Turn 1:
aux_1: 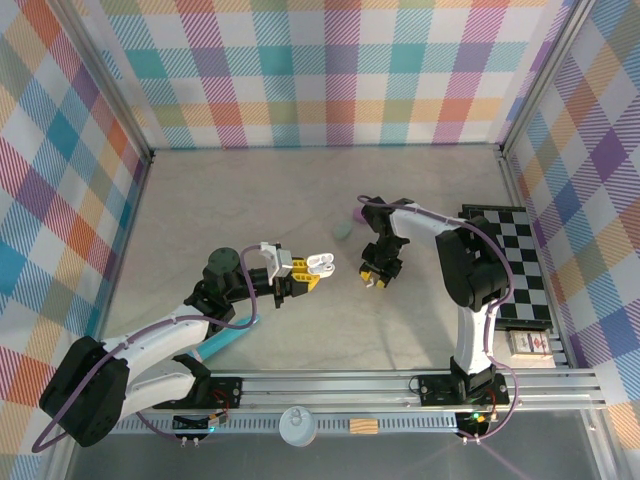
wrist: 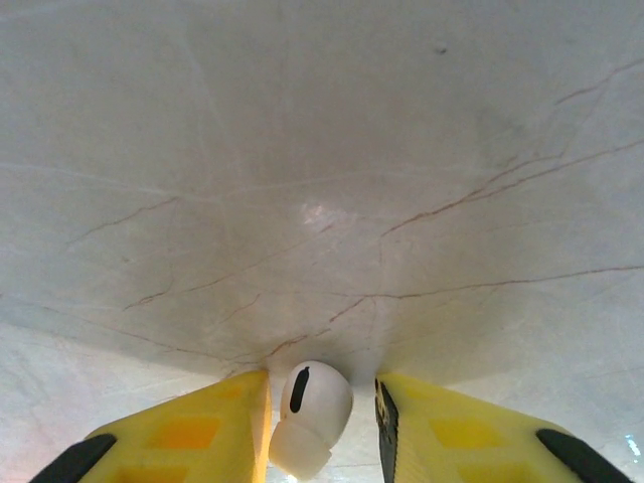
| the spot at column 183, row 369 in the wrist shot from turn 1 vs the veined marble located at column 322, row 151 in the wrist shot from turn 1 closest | veined marble located at column 322, row 151 in the wrist shot from turn 1 |
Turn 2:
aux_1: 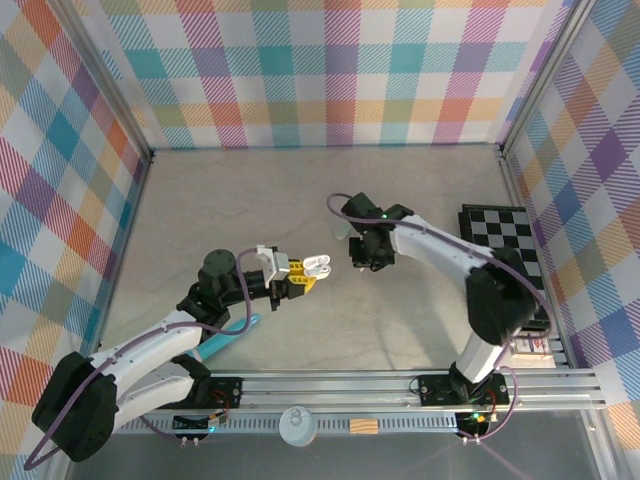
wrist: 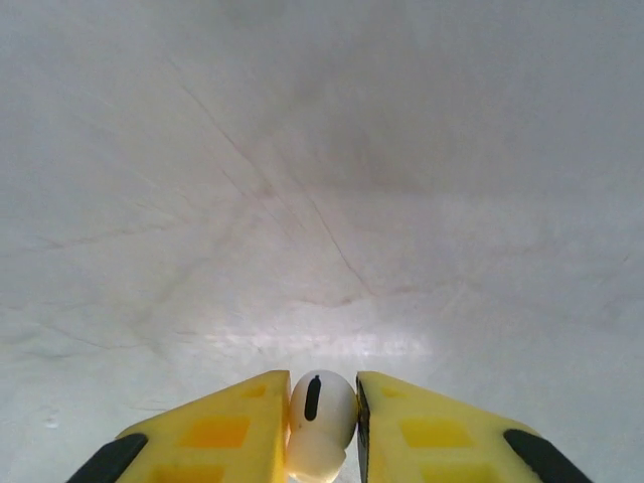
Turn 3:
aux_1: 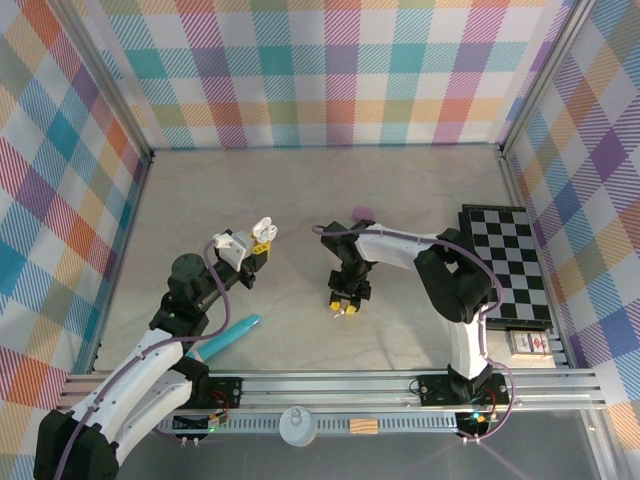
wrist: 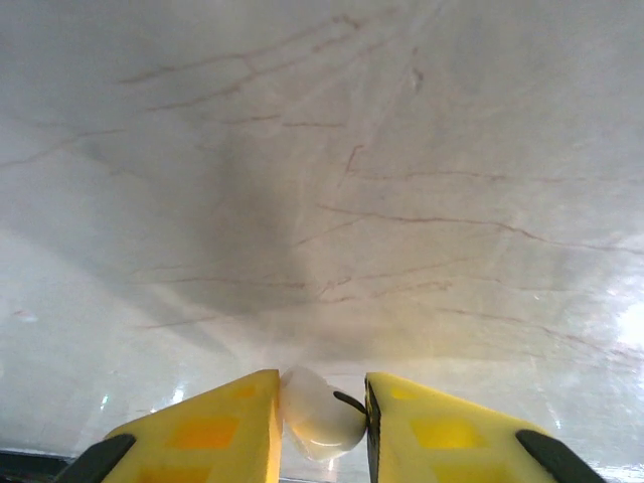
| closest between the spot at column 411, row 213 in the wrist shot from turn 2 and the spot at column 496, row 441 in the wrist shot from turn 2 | spot at column 496, row 441 in the wrist shot from turn 2 |
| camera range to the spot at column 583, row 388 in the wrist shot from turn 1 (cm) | 9 |
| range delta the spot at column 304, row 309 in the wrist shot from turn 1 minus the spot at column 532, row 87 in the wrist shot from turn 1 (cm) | 3 |
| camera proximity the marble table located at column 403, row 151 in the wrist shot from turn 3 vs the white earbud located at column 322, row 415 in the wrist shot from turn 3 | marble table |
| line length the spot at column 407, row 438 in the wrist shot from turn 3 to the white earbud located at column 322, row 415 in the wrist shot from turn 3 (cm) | 3 |
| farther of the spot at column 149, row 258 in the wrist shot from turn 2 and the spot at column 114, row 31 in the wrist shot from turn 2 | spot at column 149, row 258 in the wrist shot from turn 2 |
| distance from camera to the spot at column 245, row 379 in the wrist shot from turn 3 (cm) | 8 |
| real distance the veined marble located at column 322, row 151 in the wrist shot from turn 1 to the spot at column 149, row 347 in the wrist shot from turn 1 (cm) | 6 |
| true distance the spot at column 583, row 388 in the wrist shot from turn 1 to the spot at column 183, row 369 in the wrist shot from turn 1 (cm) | 9 |
